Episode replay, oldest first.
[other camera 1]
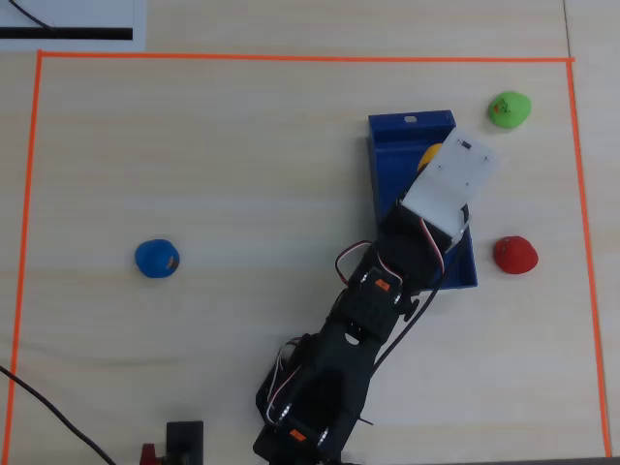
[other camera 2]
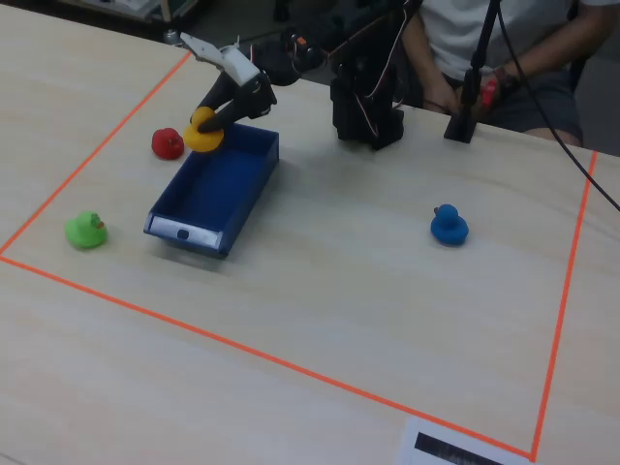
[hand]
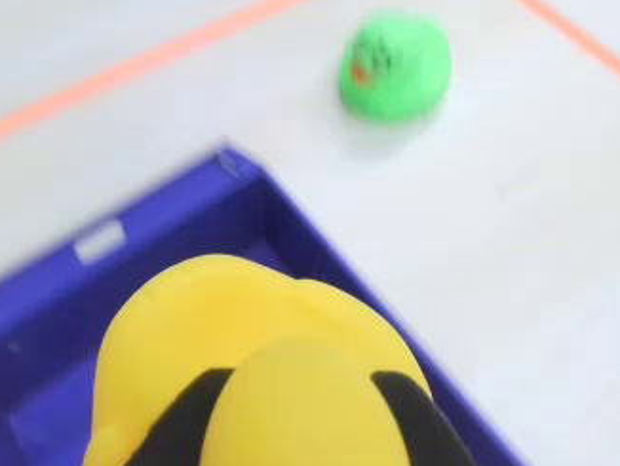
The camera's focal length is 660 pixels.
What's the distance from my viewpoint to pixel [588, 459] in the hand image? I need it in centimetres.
23.7
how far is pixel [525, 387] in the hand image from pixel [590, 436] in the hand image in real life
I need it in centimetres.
2.5
